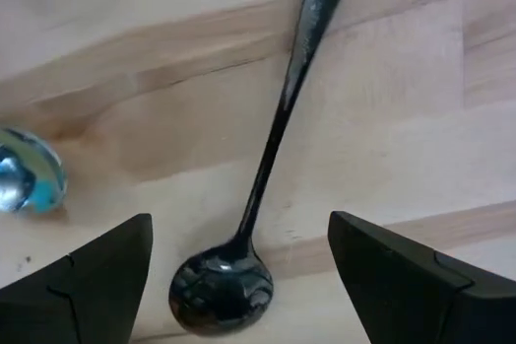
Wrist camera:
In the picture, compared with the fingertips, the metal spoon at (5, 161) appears higher.
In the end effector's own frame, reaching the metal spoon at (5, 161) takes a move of 9 cm to the left, 2 cm up and 2 cm forward.
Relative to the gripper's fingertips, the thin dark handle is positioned 3 cm to the right, 7 cm up and 3 cm forward.
